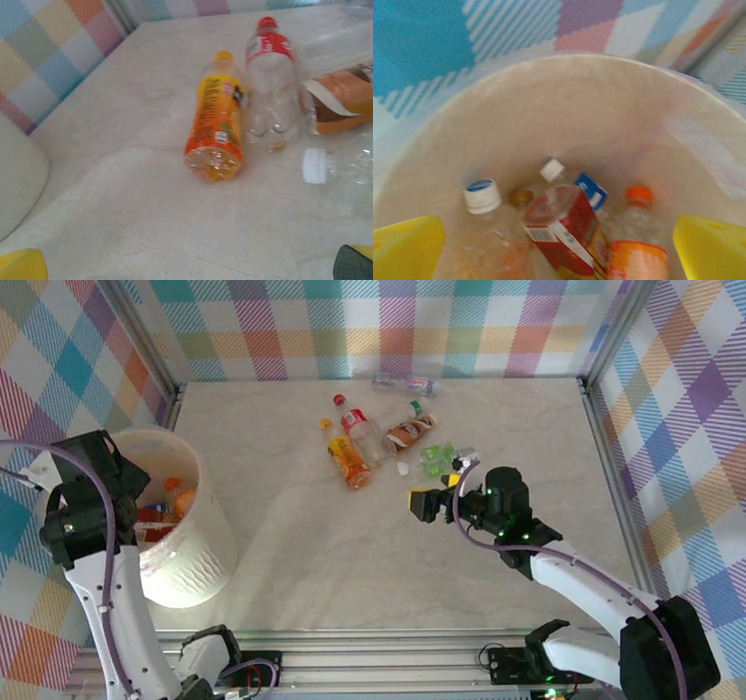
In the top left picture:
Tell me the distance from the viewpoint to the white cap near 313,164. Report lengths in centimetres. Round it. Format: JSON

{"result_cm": 26}

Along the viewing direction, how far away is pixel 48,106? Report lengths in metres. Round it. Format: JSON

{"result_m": 0.74}

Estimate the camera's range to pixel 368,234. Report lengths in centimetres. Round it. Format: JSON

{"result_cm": 24}

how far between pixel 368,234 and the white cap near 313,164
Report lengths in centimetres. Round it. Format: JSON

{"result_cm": 7}

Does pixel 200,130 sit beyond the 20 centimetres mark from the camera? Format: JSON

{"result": true}

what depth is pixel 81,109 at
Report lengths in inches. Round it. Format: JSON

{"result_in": 24}

